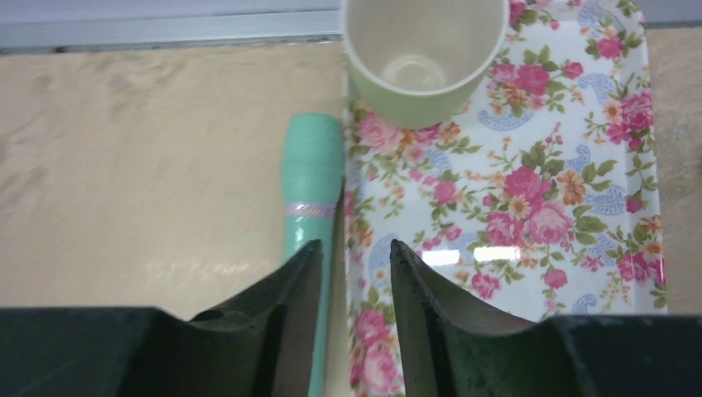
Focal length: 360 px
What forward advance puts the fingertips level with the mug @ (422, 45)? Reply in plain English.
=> 7.0 inches.
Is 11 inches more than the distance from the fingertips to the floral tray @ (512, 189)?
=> Yes.
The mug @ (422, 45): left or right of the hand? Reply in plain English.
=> Right, that's it.
